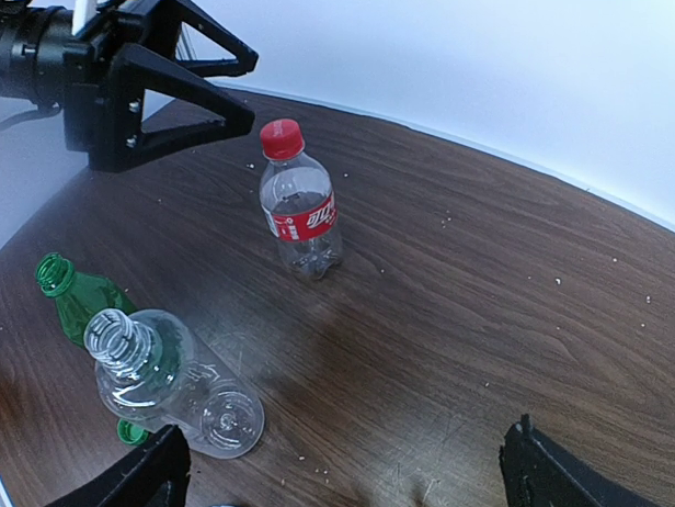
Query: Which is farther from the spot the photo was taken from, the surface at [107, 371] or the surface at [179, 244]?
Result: The surface at [179, 244].
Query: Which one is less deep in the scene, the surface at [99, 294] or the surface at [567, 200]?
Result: The surface at [99, 294].
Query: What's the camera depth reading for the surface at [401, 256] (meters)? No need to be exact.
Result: 0.37 meters.
